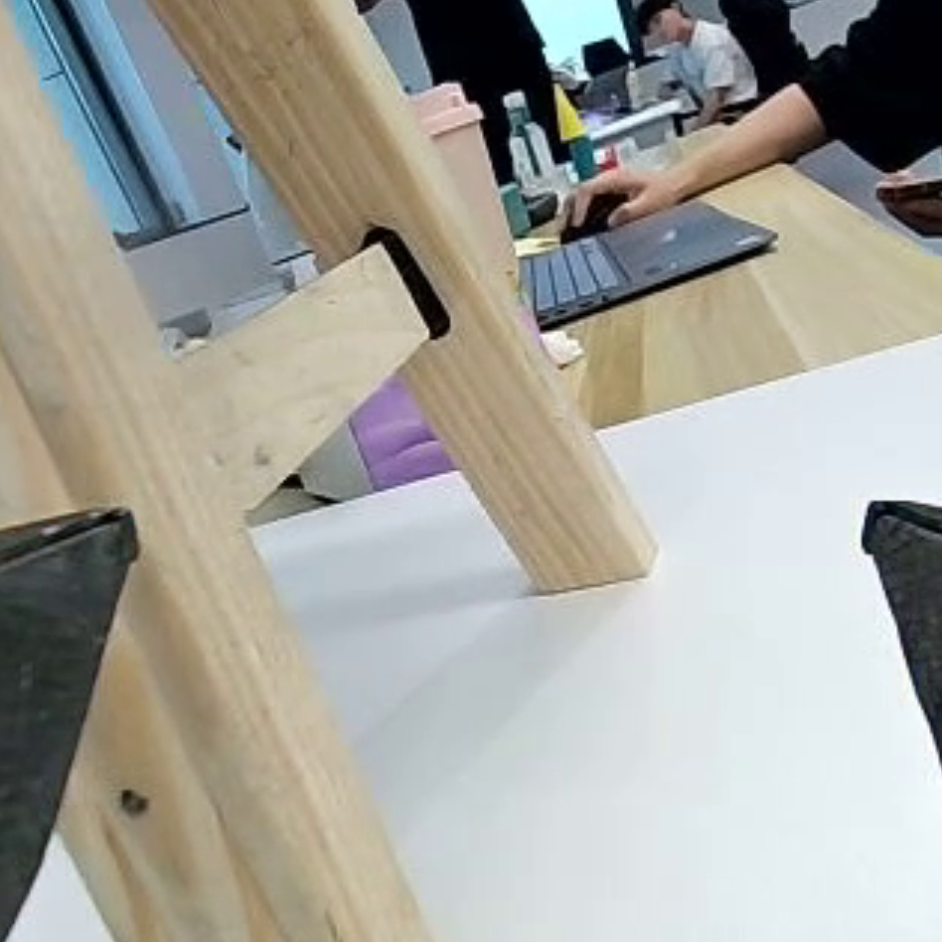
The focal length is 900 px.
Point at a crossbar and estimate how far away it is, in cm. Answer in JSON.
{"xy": [275, 368], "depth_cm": 18.1}
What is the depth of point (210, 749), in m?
0.12
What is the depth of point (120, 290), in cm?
12.7
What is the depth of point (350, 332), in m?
0.21
